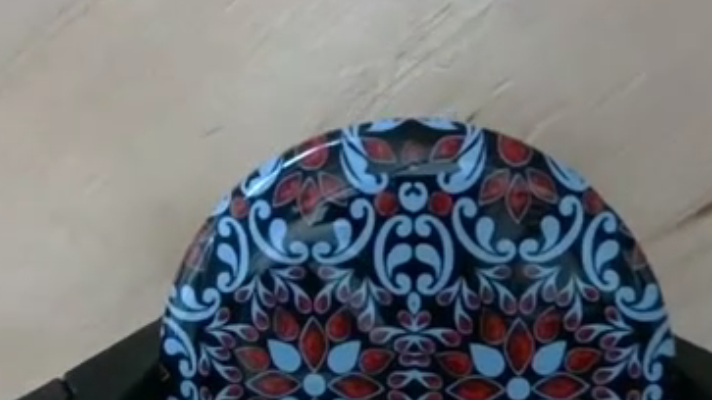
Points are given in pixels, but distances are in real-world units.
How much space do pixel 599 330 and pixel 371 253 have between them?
29 millimetres

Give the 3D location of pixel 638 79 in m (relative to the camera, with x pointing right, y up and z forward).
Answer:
(0.046, 0.020, 0.105)

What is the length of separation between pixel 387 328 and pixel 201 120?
54mm

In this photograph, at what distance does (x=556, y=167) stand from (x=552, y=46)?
37 mm

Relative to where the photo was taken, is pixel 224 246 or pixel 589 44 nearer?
pixel 224 246

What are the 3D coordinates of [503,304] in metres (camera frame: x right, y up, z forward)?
(0.017, -0.013, 0.076)

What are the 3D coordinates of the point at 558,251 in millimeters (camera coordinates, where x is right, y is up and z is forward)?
(24, -6, 76)

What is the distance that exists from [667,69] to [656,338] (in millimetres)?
50

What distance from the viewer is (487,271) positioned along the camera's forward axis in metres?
0.076

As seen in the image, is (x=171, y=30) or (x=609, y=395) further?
(x=171, y=30)

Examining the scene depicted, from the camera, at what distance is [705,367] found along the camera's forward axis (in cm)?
8.0

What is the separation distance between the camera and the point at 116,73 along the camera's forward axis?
0.110 m

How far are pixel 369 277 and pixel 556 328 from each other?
23 millimetres

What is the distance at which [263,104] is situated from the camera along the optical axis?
0.358 ft

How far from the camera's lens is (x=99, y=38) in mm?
110

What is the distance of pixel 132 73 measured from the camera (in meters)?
0.110

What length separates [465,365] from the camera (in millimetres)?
76

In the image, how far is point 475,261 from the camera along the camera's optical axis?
76 mm

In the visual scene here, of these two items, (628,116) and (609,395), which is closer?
(609,395)

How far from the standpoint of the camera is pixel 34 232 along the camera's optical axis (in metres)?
0.113
